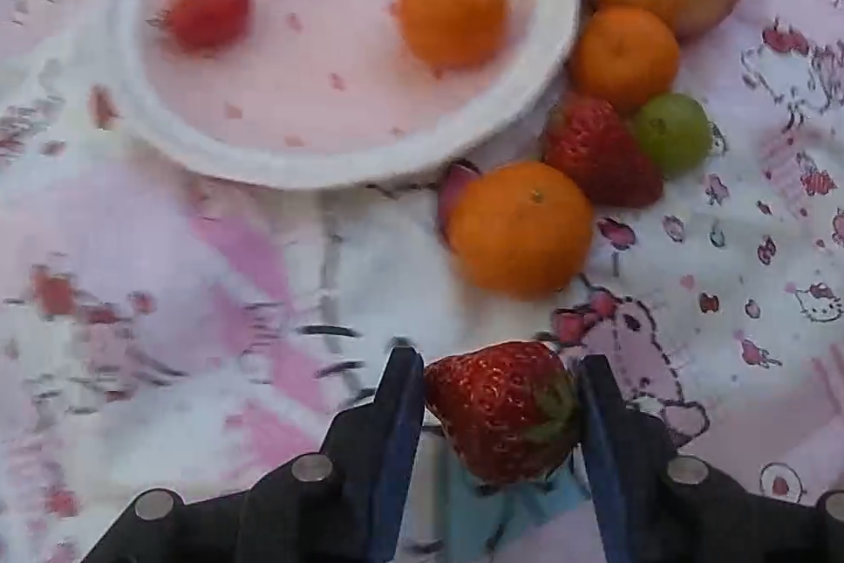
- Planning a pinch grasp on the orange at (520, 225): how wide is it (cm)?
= 4.3
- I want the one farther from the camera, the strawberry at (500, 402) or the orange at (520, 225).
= orange
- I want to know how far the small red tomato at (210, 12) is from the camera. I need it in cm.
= 17.5
